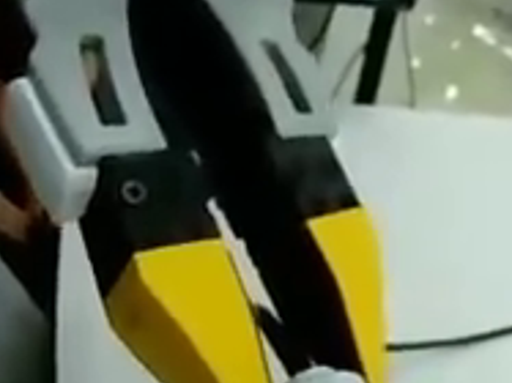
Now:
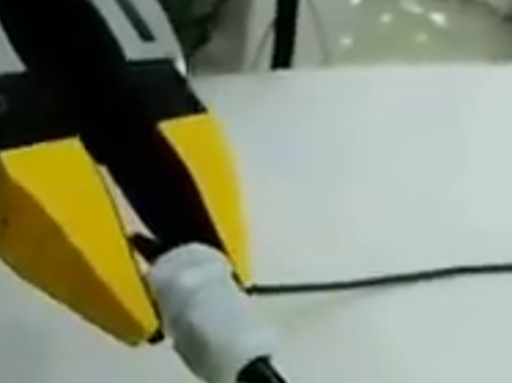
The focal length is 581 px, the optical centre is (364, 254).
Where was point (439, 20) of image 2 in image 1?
[510, 54]
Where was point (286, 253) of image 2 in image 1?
hidden
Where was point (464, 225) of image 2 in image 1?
out of view
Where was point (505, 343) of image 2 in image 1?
out of view
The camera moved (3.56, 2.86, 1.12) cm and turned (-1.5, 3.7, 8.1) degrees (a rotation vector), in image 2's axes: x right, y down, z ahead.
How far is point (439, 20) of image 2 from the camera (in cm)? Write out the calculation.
In image 1: (510, 54)
Lens distortion: too large to triangulate
Depth by eye ≈ 378.3 cm
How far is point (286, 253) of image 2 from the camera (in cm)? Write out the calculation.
In image 1: hidden, so can't triangulate
Depth by eye ≈ 42.4 cm
